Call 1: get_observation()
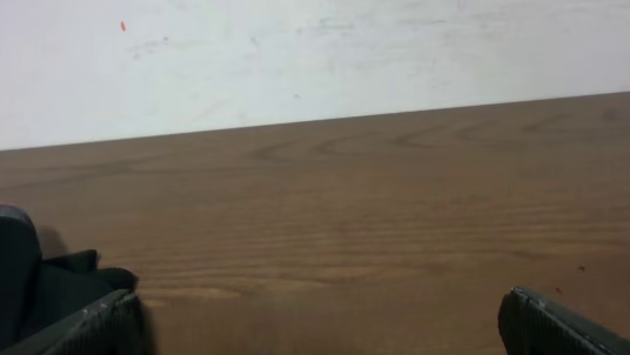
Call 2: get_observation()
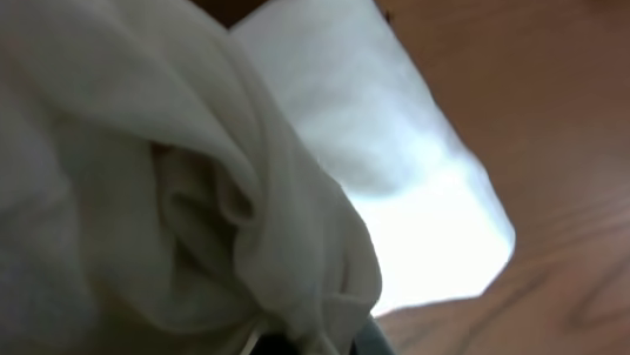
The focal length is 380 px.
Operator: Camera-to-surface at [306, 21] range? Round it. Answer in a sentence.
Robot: Along the camera's viewing axis, the surface at [306, 21] is 15 centimetres out.
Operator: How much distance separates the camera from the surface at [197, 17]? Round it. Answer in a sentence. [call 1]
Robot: The picture puts the surface at [197, 17] at a depth of 52 centimetres.
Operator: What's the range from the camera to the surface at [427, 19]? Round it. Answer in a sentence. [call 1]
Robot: In camera coordinates, the surface at [427, 19] has a depth of 55 centimetres.
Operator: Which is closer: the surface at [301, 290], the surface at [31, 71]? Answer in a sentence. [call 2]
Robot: Looking at the surface at [301, 290] and the surface at [31, 71], the camera sits closer to the surface at [301, 290].
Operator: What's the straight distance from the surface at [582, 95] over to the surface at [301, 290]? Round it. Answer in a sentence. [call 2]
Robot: The distance separating the surface at [582, 95] and the surface at [301, 290] is roughly 20 centimetres.
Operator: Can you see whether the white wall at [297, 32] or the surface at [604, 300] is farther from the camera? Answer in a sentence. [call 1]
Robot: When the white wall at [297, 32] and the surface at [604, 300] are compared by camera distance, the farther is the white wall at [297, 32].
